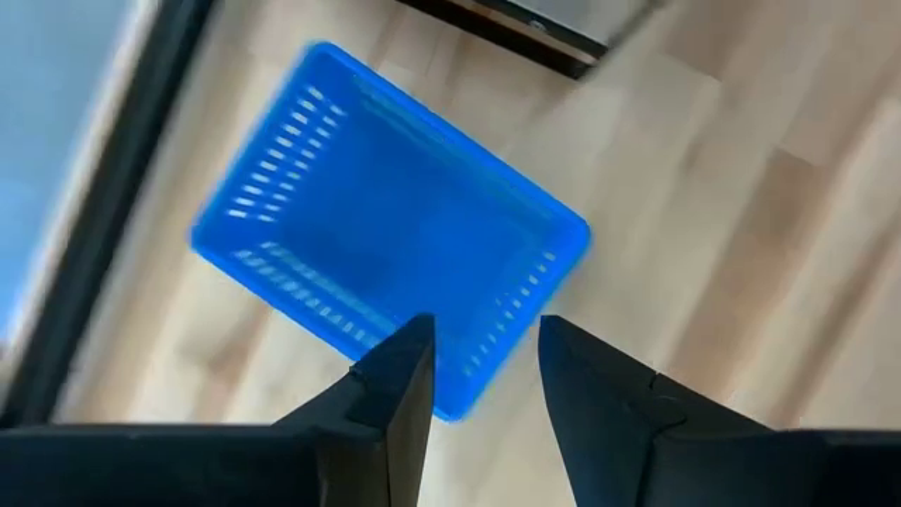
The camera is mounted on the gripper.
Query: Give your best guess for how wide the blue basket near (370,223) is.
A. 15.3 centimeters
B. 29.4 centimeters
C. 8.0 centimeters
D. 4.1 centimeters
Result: A
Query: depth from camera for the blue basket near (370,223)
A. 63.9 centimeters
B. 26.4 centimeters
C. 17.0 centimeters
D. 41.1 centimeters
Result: B
